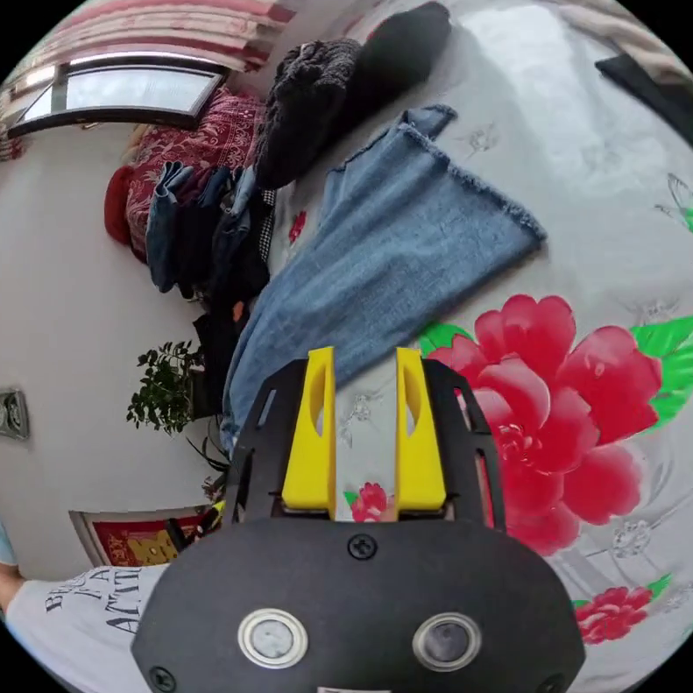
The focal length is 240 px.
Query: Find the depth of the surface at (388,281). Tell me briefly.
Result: The estimated depth of the surface at (388,281) from the camera is 9.6 inches.
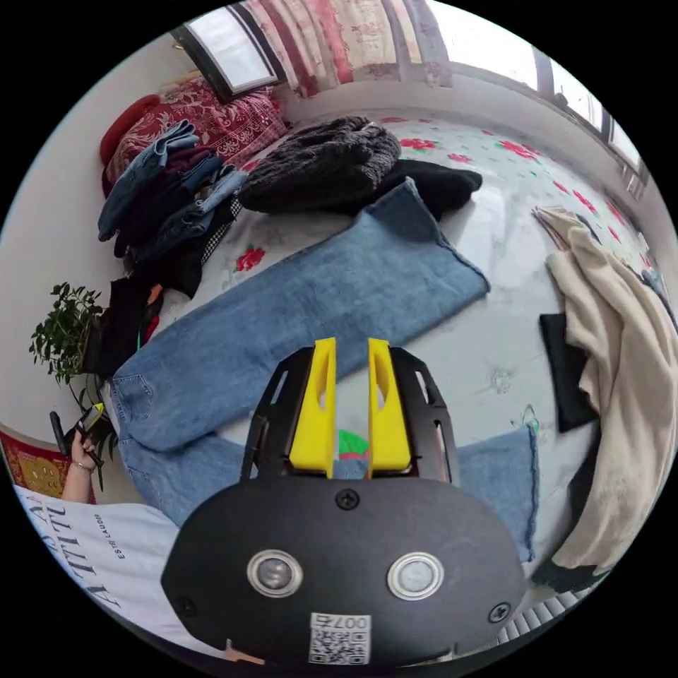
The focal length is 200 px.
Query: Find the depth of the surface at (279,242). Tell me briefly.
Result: The estimated depth of the surface at (279,242) from the camera is 15.3 inches.
